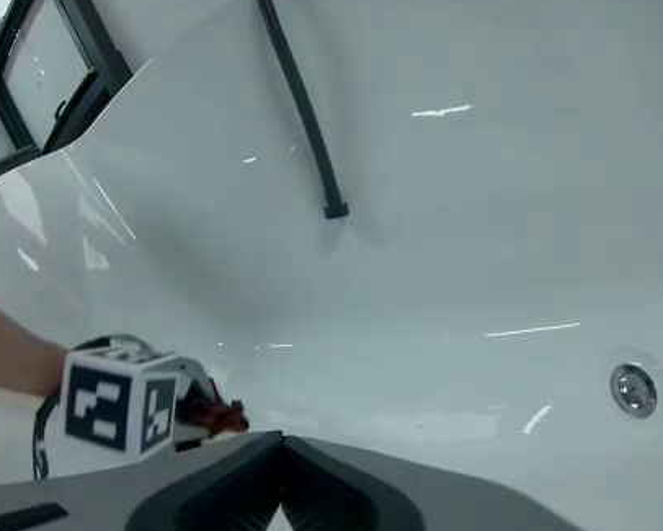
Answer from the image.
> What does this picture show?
A glossy white basin, probably a bathtub or sink, with a dark hose hanging in it, a round metal drain, and an arm with a black-and-white marker cube near a gripper.
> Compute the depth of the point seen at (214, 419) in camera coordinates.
0.213 m
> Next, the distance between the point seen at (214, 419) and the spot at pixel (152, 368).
0.141 m
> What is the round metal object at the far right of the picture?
A drain
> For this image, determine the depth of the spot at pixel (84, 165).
0.274 m
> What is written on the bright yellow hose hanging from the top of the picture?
The hose is black or dark grey, not bright yellow, and no writing can be seen on it.
